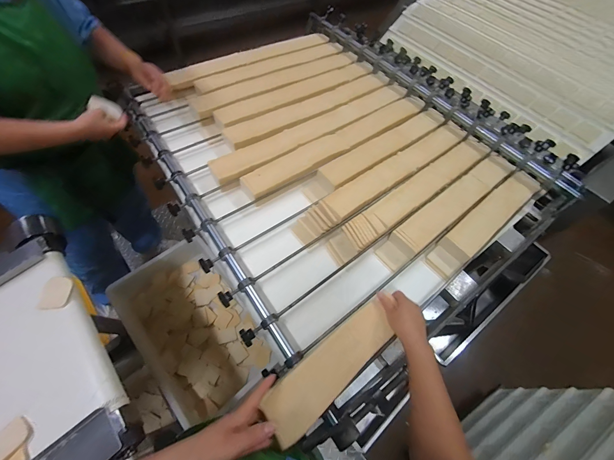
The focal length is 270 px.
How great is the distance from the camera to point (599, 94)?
1045mm

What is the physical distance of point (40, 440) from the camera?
0.491 m

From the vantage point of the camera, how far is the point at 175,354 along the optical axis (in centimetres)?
103.8

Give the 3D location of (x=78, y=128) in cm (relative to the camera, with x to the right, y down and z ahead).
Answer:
(-59.0, -26.3, 69.0)

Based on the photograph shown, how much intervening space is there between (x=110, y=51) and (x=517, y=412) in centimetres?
202.3

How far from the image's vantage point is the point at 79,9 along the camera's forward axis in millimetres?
786

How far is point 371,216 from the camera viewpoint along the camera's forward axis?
690 mm

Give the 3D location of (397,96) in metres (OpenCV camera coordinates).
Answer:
(0.326, -0.480, 0.960)

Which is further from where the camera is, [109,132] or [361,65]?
[361,65]

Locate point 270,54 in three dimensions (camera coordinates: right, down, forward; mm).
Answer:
(-143, -679, 1034)

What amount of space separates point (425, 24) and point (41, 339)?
74.80 inches

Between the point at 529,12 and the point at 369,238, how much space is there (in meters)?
1.662

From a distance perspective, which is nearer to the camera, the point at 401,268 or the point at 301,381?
the point at 301,381

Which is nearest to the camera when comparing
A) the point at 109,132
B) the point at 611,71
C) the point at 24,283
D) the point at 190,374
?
the point at 24,283

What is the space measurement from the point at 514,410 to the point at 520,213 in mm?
931

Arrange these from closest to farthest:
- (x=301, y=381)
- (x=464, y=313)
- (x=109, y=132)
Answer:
1. (x=301, y=381)
2. (x=109, y=132)
3. (x=464, y=313)

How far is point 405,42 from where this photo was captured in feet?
4.116

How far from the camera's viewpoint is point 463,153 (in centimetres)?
82.6

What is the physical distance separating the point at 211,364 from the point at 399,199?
3.042 feet

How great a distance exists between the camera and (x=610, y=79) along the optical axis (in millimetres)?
1088

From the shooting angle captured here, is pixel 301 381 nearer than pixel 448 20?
Yes

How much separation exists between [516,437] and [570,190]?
92.6 cm

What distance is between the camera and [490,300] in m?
1.688
